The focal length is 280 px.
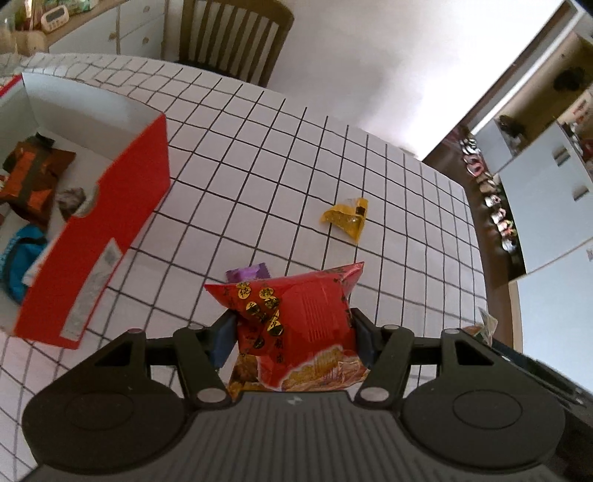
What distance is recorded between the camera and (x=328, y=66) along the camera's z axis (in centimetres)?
86.7

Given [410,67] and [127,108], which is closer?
[127,108]

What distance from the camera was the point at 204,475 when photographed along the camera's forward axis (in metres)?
0.034

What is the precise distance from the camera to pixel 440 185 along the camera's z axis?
442 millimetres

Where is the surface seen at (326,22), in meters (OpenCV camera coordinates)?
(0.113, -0.763, 0.710)

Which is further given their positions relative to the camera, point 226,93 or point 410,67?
point 410,67

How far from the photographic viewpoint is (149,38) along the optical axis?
0.687 metres

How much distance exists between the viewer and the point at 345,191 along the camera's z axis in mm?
356

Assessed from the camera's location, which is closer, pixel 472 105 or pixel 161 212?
pixel 161 212

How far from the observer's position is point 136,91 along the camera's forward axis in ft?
1.049

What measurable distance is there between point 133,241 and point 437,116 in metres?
1.148

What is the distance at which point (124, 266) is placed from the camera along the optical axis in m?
0.231

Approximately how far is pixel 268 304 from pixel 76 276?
0.504 ft

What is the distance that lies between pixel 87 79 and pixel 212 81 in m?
0.228

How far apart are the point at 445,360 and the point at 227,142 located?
335 millimetres

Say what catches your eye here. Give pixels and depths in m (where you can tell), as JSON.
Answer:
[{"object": "wooden chair", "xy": [234, 38], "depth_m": 0.767}, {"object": "open red box", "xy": [111, 223], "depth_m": 0.186}, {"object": "yellow packet", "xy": [347, 219], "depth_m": 0.306}, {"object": "red snack bag", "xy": [307, 308], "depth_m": 0.124}, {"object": "brown-orange packet", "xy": [29, 174]}, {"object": "checked tablecloth", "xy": [260, 147], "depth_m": 0.343}]

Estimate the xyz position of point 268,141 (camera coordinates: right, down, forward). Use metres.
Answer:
(-0.033, -0.140, 0.351)

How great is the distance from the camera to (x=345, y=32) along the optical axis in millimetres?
731
